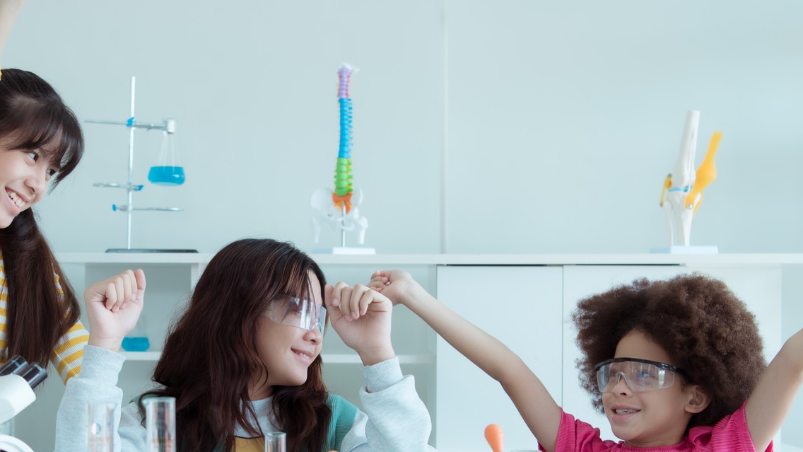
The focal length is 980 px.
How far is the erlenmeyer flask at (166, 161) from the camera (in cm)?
286.5
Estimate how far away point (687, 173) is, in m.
2.703
